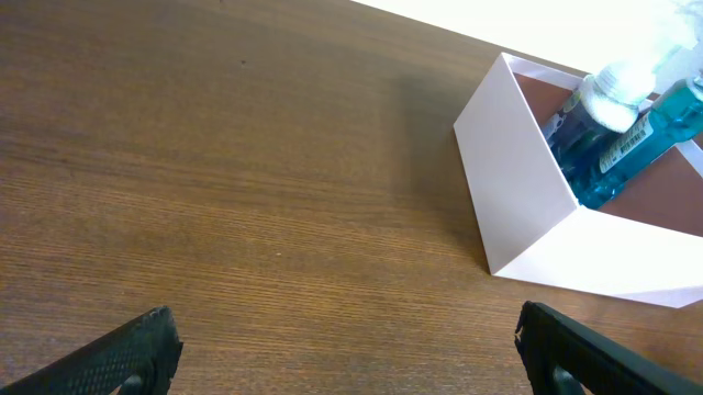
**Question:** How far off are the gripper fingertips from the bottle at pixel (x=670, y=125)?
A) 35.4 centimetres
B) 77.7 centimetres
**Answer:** A

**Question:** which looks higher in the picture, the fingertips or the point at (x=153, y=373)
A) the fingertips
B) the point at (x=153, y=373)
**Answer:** A

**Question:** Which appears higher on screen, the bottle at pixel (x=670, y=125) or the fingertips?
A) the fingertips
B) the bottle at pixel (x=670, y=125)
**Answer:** B

